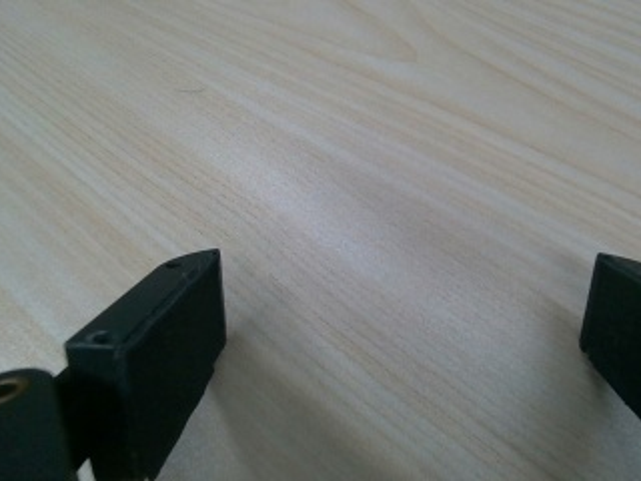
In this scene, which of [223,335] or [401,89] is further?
[401,89]

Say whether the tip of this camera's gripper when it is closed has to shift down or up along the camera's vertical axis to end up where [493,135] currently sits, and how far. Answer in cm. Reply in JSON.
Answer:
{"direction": "up", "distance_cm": 3.8}

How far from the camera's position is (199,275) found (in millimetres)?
74

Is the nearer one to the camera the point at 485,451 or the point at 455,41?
the point at 485,451

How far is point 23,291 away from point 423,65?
13.4 cm

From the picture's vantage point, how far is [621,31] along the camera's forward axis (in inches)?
5.76

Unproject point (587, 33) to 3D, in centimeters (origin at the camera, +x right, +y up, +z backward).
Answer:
(9.6, 7.4, -14.7)

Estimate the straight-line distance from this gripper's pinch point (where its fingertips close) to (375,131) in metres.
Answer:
0.045

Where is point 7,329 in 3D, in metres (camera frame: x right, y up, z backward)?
(-0.075, -0.021, -0.111)

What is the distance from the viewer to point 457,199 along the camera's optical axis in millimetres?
118

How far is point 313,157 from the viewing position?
0.422 feet

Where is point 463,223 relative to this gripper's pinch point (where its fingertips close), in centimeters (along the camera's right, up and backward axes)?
(1.9, 1.1, -0.3)

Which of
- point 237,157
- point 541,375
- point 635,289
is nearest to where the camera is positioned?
point 635,289

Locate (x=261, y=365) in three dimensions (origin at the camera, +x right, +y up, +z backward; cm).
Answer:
(-1.3, -2.9, -10.1)

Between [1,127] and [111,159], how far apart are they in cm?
4.0

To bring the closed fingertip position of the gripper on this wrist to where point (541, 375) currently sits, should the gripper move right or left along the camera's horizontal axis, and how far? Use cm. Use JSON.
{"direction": "right", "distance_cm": 3.1}

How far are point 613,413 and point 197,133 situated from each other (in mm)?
132

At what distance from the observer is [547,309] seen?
10.1cm

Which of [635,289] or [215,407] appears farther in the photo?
[215,407]

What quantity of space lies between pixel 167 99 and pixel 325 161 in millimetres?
58

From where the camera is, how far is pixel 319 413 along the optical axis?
3.74 inches

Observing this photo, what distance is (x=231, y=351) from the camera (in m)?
0.103

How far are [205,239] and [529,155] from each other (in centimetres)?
9.5

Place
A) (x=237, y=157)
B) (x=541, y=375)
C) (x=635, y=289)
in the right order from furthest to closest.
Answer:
(x=237, y=157)
(x=541, y=375)
(x=635, y=289)

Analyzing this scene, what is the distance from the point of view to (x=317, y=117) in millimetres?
136

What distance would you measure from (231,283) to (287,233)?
0.019m

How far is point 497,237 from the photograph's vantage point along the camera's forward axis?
0.111 meters
